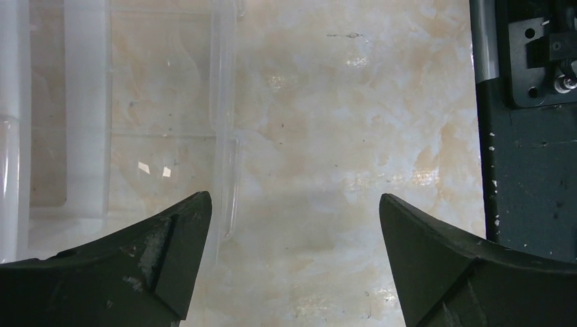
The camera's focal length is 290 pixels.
Operator: Find the distance between the point at (367, 216) and the point at (555, 90). (in cm)
Robot: approx. 15.6 cm
Operator: I'd like the distance from the camera to the point at (414, 39). (in cm)
Robot: approx. 20.8 cm
Operator: How far apart are the point at (414, 39) and the point at (333, 78) in real space, point to point? (in cm)
Robot: approx. 6.4 cm
Operator: In this photo, does the point at (541, 193) lie less than 40 cm from the point the shot was taken from?
Robot: yep
